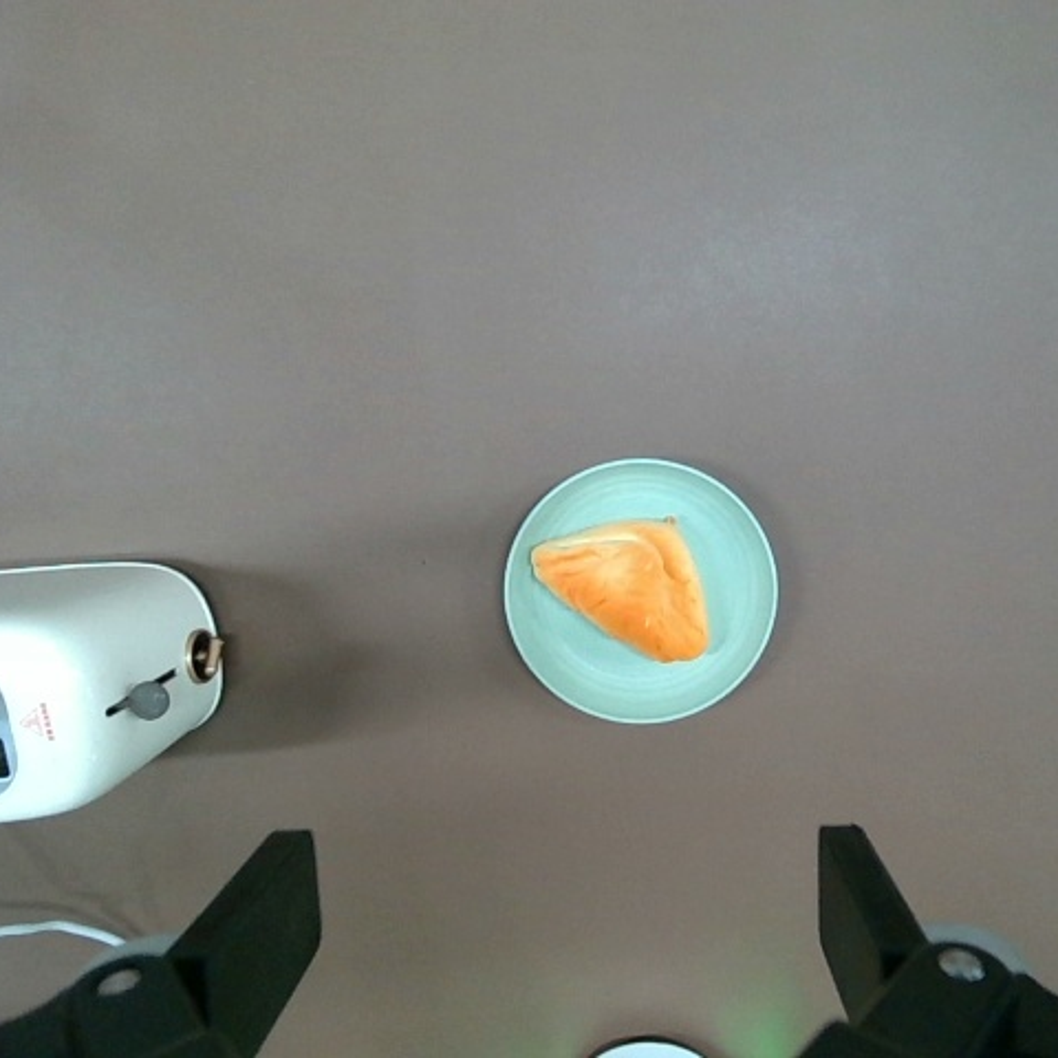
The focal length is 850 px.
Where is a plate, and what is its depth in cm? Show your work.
Position in the image: (598, 673)
Endpoints: (505, 590), (776, 590)
Size in the image = 776 - 505 = 271 px
True size ~ 20.2 cm
Distance = focal length * true size / size in the image = 850 * 20.2 / 271 = 63.4 cm
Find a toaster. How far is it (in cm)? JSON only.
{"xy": [93, 660], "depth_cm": 51.0}
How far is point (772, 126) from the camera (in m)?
0.59
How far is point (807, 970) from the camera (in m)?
0.71
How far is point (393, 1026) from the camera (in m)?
0.72
